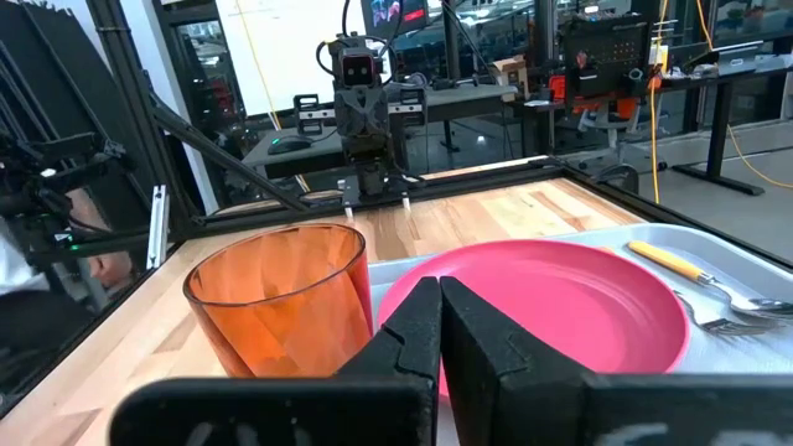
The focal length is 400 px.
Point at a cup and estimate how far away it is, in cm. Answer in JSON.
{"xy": [286, 304], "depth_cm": 16.8}
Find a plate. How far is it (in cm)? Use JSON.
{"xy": [558, 304], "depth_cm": 39.0}
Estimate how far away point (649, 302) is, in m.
0.340
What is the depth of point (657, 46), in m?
2.222
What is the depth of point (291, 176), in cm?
105.0
